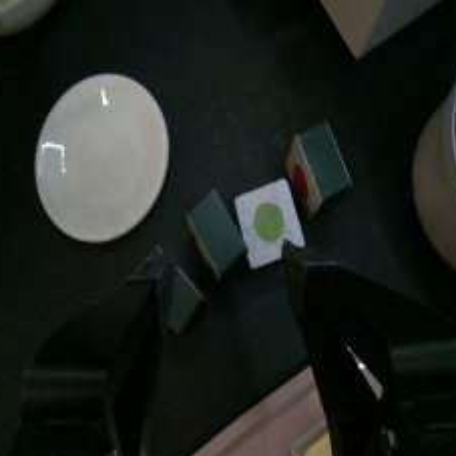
[request] Quick check: width of the white plate?
(A) 167mm
(B) 96mm
(C) 292mm
[reply] (B)
[request] What's the z-distance of the white plate from the camera?
(A) 98mm
(B) 230mm
(C) 151mm
(D) 64mm
[reply] (B)
